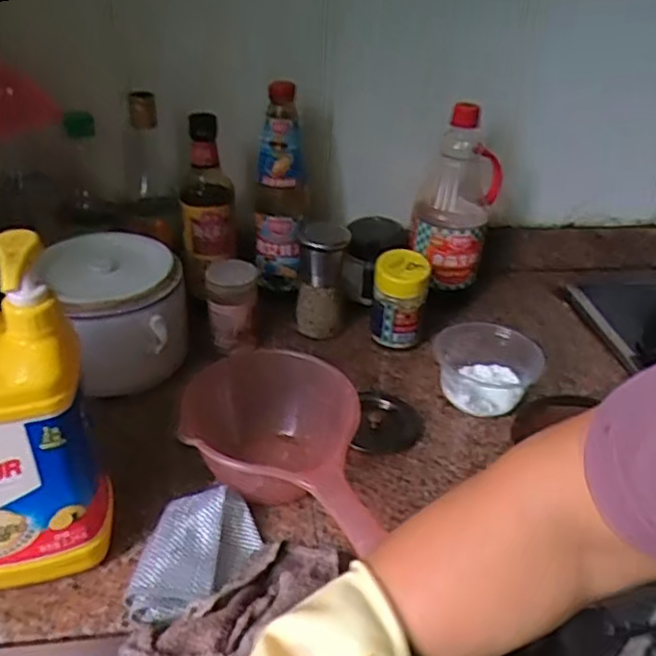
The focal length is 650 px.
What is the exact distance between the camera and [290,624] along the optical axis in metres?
0.306

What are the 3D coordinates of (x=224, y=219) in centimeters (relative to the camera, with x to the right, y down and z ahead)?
(-12.2, -12.7, 76.1)

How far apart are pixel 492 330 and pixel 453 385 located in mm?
93

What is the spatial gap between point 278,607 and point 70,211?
53.7 centimetres

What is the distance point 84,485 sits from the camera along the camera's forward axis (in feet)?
1.570

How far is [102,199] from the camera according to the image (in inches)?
32.34

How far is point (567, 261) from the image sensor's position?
1009mm

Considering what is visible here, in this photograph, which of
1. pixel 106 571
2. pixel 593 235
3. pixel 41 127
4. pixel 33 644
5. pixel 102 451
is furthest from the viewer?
pixel 593 235

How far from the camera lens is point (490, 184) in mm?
854

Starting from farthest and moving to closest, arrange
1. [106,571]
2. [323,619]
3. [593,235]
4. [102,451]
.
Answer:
[593,235]
[102,451]
[106,571]
[323,619]

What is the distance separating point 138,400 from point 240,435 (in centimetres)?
13.5

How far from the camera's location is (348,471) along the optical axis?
2.090 ft

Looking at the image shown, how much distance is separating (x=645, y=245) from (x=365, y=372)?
54.0 cm

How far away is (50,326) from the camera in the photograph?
0.417 m

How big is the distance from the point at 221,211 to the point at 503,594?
56.4 centimetres

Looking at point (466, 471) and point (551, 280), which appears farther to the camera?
point (551, 280)

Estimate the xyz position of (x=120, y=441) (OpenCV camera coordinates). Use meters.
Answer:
(-0.210, 0.114, 0.656)

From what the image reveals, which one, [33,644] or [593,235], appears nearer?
[33,644]

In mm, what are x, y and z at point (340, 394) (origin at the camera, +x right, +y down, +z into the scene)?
(12, 64, 625)

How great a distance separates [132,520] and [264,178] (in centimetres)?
42.1

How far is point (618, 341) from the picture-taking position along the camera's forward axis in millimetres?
897

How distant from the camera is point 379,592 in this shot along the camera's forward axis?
298 mm

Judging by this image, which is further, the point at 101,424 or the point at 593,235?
the point at 593,235
